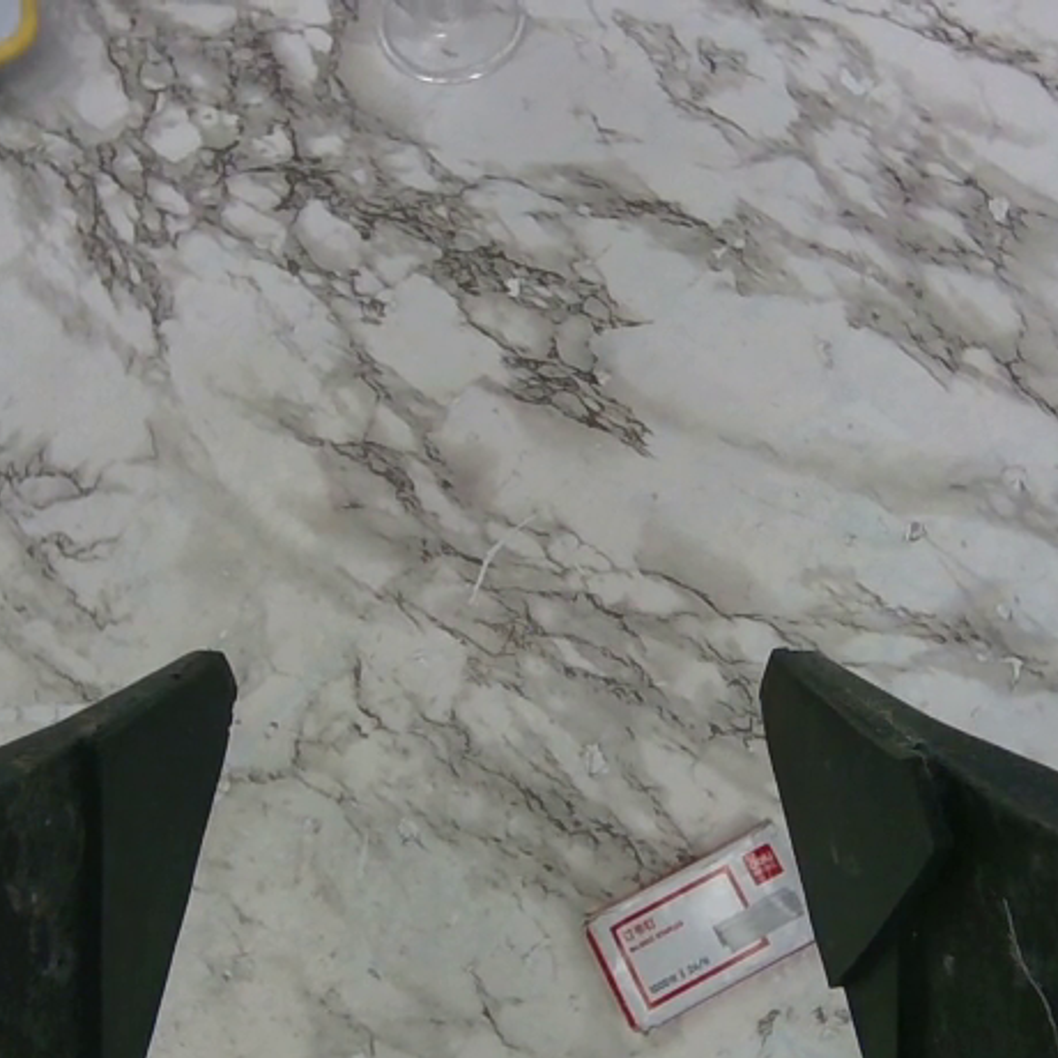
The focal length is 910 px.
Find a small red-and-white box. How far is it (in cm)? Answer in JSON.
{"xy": [725, 918], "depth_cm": 28.3}
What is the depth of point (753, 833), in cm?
29.3
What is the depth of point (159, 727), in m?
0.119
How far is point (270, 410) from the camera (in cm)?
35.9
